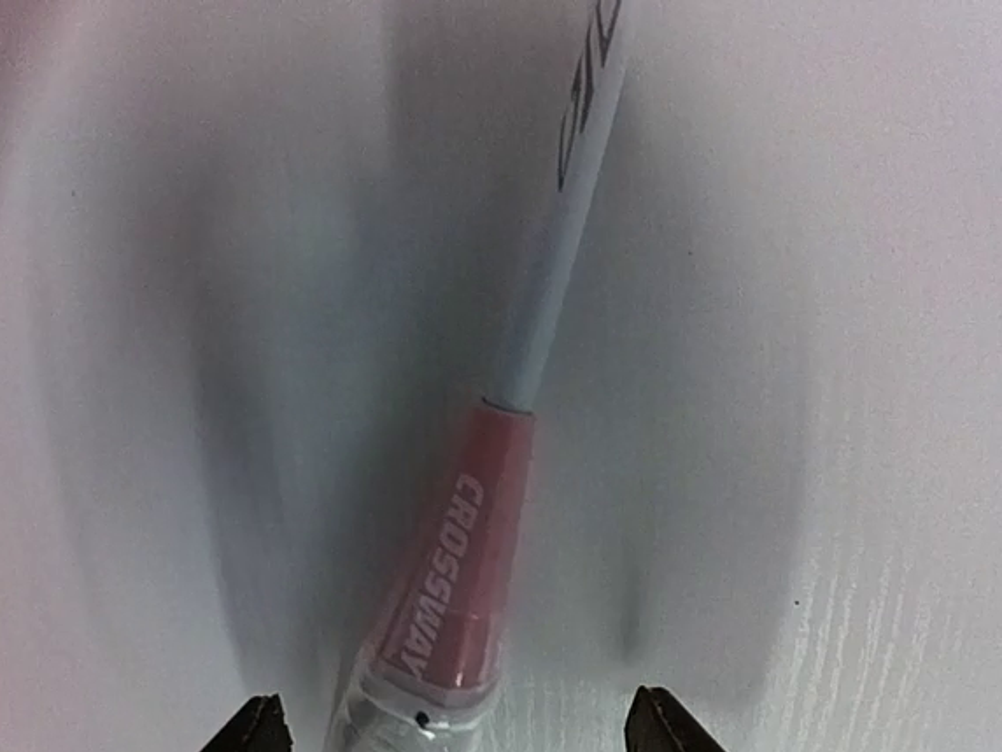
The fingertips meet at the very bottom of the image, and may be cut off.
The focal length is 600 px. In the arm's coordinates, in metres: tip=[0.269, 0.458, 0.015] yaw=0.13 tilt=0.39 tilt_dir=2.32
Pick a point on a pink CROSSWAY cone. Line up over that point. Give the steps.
Pink CROSSWAY cone: at (445, 579)
Going straight down, the gripper lands at: (460, 715)
Offset right in the picture ≈ -0.003 m
Offset up in the picture ≈ 0.026 m
Picture right, in the arm's axes = (cos(yaw), sin(yaw)) = (cos(0.13), sin(0.13)) = (0.992, 0.130)
Picture up, in the arm's axes = (-sin(yaw), cos(yaw)) = (-0.130, 0.992)
Move = offset right × picture right + offset up × picture up = -0.003 × (0.992, 0.130) + 0.026 × (-0.130, 0.992) = (-0.006, 0.025) m
Goal = tip + move = (0.269, 0.458) + (-0.006, 0.025) = (0.263, 0.483) m
Length of the move = √((-0.006)² + 0.025²) = 0.026 m
Lined up to begin with (within 0.02 m)? 0.026 ≥ 0.02, so no
